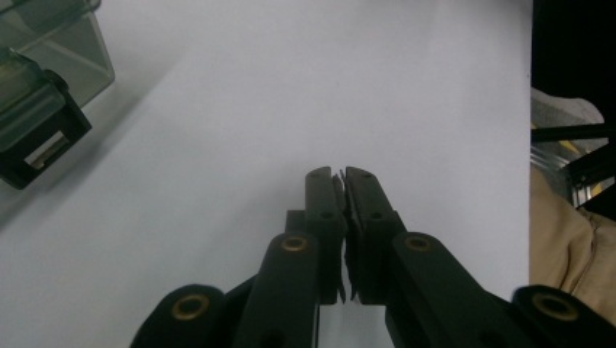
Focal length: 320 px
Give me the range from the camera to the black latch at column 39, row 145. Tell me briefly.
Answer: The black latch at column 39, row 145 appears at a camera distance of 0.088m.
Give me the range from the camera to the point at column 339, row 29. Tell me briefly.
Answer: The point at column 339, row 29 appears at a camera distance of 0.171m.
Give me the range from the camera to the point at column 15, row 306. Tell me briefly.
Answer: The point at column 15, row 306 appears at a camera distance of 0.081m.
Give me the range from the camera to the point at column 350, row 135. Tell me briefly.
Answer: The point at column 350, row 135 appears at a camera distance of 0.138m.
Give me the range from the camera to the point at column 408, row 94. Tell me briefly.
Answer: The point at column 408, row 94 appears at a camera distance of 0.160m.
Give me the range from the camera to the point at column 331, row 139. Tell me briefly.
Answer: The point at column 331, row 139 appears at a camera distance of 0.134m.
